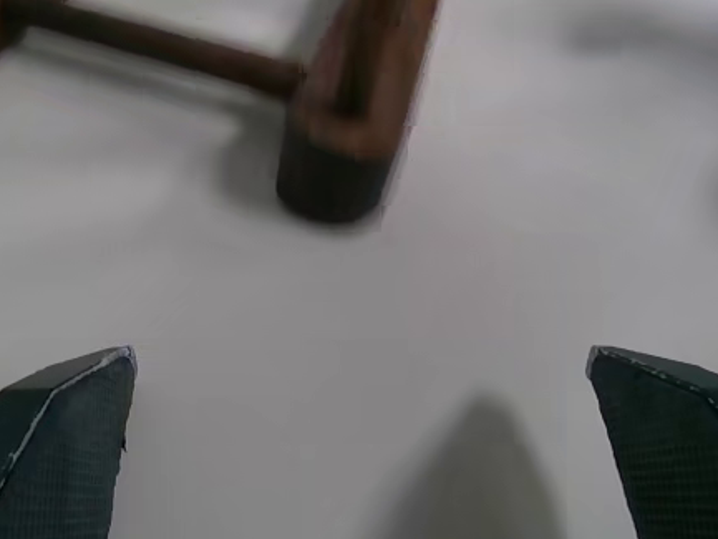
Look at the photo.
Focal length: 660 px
### Which is farther from the spot the photo was taken from, the surface at [95, 83] or the surface at [244, 513]?
a) the surface at [95, 83] b) the surface at [244, 513]
a

### Kindly provide the distance between the surface at [72, 531] and the surface at [4, 85].
a) 2 inches b) 5 inches c) 3 inches
b

### Tell me how far into the scene the surface at [113, 523] sits, measured from the camera.
a) 4 inches b) 20 inches c) 11 inches d) 6 inches
a

